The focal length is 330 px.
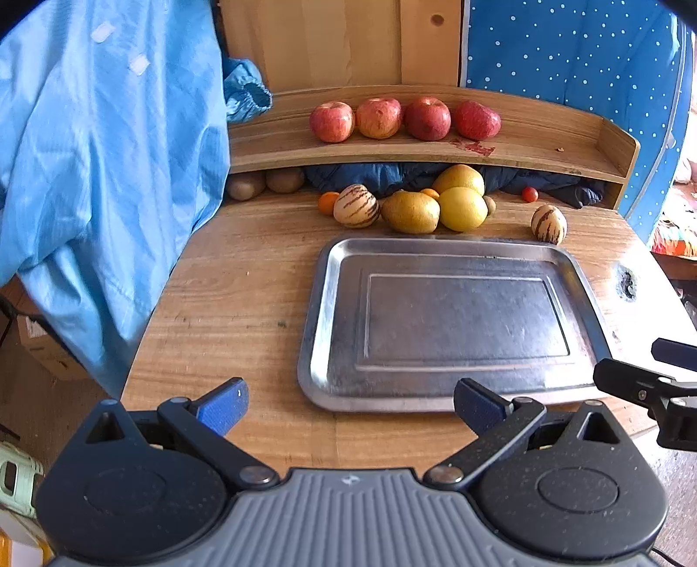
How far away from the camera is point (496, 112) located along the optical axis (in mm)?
375

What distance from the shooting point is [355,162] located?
40.2cm

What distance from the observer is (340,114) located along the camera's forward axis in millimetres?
375

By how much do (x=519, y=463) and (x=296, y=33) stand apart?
0.537 metres

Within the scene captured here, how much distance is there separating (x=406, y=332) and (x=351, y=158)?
244mm

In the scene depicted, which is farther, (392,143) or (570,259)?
(392,143)

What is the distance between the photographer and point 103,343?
0.315 meters

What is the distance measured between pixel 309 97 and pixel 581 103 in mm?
475

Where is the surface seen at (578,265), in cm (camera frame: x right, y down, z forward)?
(27.3, -4.5, 31.6)

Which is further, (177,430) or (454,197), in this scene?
(454,197)

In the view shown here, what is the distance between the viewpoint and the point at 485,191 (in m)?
0.425

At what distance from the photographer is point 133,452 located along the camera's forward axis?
5.8 centimetres

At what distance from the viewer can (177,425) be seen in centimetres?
7.6

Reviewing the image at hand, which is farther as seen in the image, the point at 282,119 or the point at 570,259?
the point at 282,119

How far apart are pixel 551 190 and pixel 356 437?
1.553 feet

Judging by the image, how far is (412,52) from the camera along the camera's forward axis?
365 mm

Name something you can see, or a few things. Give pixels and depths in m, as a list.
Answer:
- desk (244, 279): 0.348 m
- bare tray (324, 305): 0.304 m
- fruits (412, 212): 0.341 m

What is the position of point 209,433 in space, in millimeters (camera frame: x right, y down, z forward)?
(-38, 35, 75)
